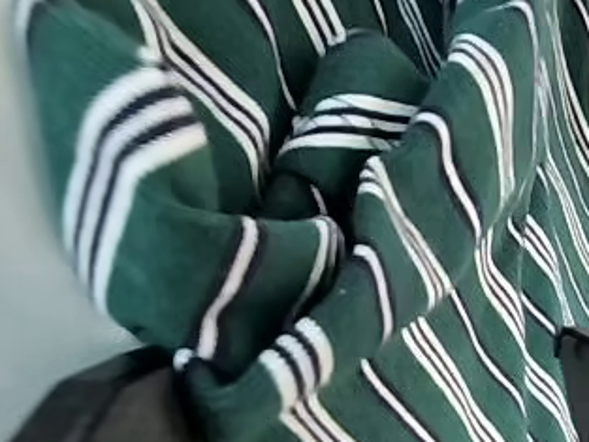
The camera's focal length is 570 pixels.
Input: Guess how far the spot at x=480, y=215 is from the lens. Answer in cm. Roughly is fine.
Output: Roughly 11 centimetres.
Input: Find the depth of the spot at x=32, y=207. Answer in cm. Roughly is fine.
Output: Approximately 10 centimetres.
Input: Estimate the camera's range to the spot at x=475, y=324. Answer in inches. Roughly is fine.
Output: The spot at x=475, y=324 sits about 6 inches away.
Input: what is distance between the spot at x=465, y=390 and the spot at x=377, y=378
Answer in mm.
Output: 43 millimetres
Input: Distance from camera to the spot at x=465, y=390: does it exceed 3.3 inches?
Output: Yes
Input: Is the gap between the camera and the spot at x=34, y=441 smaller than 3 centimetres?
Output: No
